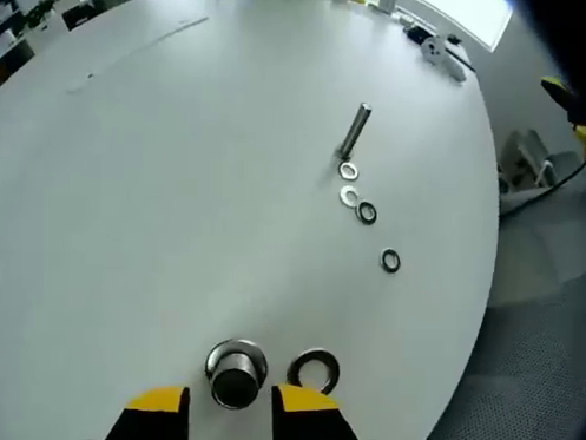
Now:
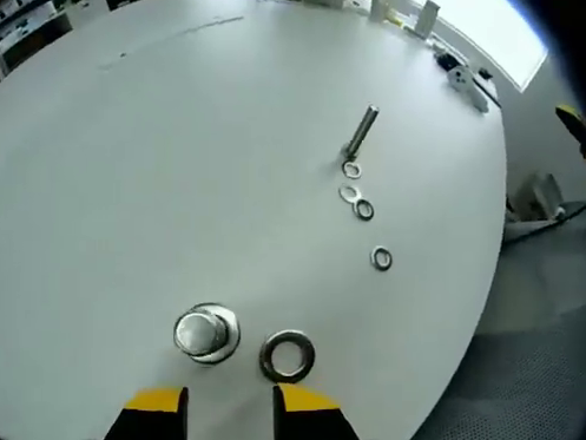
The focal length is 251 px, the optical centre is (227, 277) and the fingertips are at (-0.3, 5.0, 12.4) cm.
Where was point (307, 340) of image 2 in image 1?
[331, 356]
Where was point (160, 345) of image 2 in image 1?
[173, 364]
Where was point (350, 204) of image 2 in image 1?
[352, 208]
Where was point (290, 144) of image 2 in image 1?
[280, 151]
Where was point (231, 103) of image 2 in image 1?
[211, 112]
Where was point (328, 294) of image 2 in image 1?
[342, 306]
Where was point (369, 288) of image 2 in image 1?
[379, 293]
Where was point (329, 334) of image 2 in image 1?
[346, 343]
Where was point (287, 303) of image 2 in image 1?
[299, 317]
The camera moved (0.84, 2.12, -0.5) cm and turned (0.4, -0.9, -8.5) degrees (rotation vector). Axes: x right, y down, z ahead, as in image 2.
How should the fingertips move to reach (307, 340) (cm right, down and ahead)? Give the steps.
Match in image 1: (331, 356)
Lens distortion: too large to triangulate
Depth ~ 15.3 cm
Right of the camera ~ 5.1 cm
Down from the camera ~ 4.1 cm
Offset = (right, down, depth) - fingertips = (5.1, 4.1, 15.3) - (-0.3, 5.0, 12.4) = (5.4, -0.9, 2.9) cm
Between the fingers? no
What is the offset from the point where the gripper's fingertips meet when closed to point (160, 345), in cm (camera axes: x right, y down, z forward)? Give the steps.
Match in image 1: (173, 364)
Lens distortion: too large to triangulate
Depth ~ 15.6 cm
Right of the camera ~ -4.4 cm
Down from the camera ~ 4.4 cm
Offset = (right, down, depth) - fingertips = (-4.4, 4.4, 15.6) - (-0.3, 5.0, 12.4) = (-4.1, -0.6, 3.2) cm
Between the fingers? no
